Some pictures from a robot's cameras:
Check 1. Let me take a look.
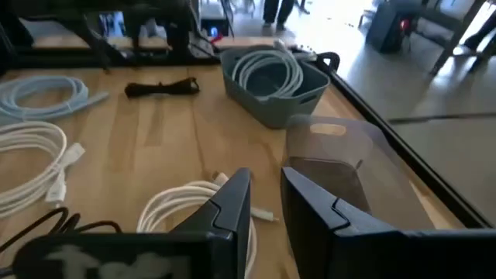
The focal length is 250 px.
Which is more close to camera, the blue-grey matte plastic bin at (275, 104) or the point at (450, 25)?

The blue-grey matte plastic bin at (275, 104).

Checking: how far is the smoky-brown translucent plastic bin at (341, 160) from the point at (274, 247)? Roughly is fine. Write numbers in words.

Twenty centimetres.

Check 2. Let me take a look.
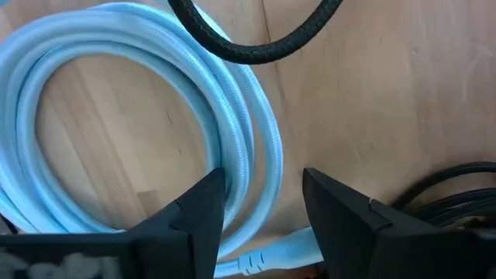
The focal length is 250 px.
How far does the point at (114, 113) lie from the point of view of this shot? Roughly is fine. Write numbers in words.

Eleven centimetres.

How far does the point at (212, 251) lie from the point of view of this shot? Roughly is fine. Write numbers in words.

Eight centimetres.

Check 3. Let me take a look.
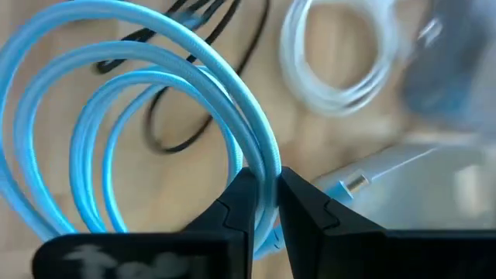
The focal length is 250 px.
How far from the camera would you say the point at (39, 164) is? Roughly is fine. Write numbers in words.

Twenty centimetres.

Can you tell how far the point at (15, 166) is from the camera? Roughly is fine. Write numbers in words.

Twenty centimetres.

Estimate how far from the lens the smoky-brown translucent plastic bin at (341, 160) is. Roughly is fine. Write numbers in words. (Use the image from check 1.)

Forty-two centimetres.

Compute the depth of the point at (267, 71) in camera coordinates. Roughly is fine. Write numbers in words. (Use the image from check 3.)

Twenty-six centimetres.

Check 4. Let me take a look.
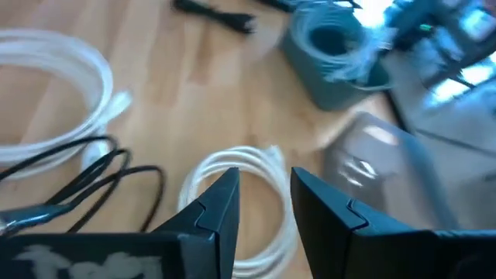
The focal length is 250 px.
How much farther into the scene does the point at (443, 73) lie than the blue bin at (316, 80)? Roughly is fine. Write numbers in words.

Two hundred sixty-eight centimetres.

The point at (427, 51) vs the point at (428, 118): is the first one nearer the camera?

No.

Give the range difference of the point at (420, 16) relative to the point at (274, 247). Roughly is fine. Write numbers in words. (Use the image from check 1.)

Two hundred eighty-six centimetres.

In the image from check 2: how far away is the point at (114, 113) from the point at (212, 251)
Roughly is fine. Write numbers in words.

Seven centimetres.

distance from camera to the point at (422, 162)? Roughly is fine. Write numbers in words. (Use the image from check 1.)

Forty-two centimetres.

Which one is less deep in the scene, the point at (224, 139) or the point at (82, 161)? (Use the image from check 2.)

The point at (224, 139).

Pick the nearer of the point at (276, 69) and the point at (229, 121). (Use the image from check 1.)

The point at (229, 121).

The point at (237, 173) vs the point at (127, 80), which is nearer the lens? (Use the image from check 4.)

The point at (237, 173).

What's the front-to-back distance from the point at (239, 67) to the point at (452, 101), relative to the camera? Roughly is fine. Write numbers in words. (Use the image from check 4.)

Two hundred seventy-eight centimetres.

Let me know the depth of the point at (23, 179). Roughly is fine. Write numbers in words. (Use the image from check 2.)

Twelve centimetres.

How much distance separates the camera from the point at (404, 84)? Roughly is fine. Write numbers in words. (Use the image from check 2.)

Eight centimetres.

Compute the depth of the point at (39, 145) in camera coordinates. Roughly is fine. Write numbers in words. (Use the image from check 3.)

Twenty centimetres.

